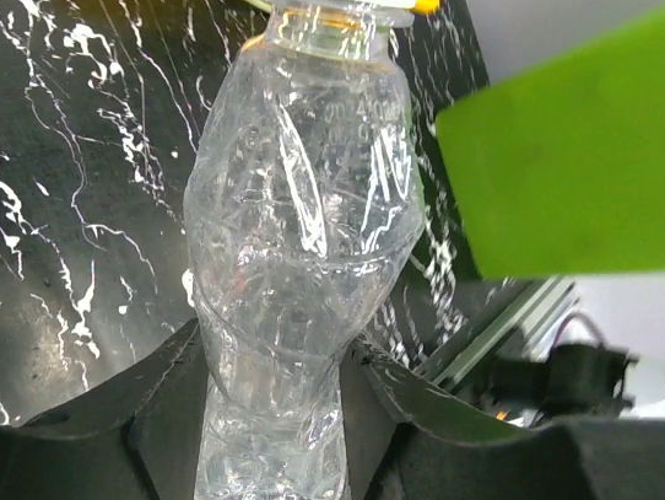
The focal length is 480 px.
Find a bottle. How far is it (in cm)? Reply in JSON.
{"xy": [306, 205], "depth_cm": 10.5}
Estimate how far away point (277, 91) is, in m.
0.103
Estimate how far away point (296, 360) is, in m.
0.125
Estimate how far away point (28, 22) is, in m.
0.315
